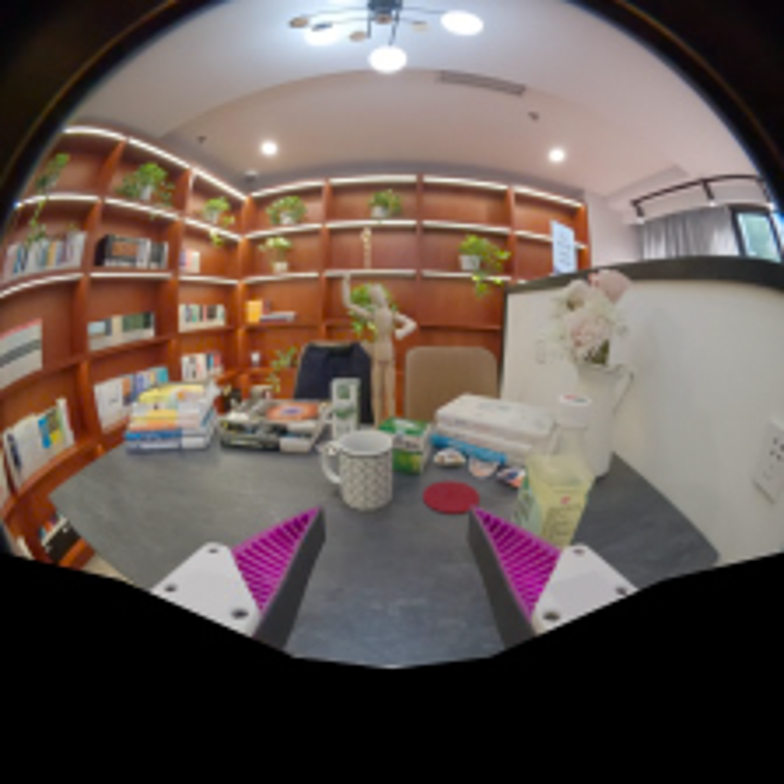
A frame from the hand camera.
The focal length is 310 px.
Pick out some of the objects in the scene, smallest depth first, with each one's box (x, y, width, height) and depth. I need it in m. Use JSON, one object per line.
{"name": "plastic drink bottle", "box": [514, 396, 81, 154], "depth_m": 0.198}
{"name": "patterned white mug", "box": [322, 430, 70, 81], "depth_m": 0.406}
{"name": "pink flower bouquet", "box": [550, 270, 80, 94], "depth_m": 0.408}
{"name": "white pitcher vase", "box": [578, 364, 56, 112], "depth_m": 0.438}
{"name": "red round coaster", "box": [424, 483, 56, 31], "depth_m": 0.449}
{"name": "green box", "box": [378, 416, 52, 56], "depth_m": 0.509}
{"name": "white box", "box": [434, 396, 119, 48], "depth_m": 0.595}
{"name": "wooden mannequin figure", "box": [343, 273, 73, 151], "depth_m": 0.618}
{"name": "beige chair", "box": [406, 346, 94, 74], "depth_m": 1.206}
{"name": "black chair", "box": [294, 340, 80, 84], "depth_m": 1.270}
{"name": "green potted plant", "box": [203, 196, 31, 49], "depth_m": 1.852}
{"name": "green potted plant", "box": [368, 189, 34, 31], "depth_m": 2.157}
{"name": "green potted plant", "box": [266, 196, 42, 28], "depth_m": 2.181}
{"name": "green potted plant", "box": [458, 234, 53, 64], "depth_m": 2.199}
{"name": "green potted plant", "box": [259, 234, 31, 39], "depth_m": 2.362}
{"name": "green potted plant", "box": [262, 346, 36, 46], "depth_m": 2.491}

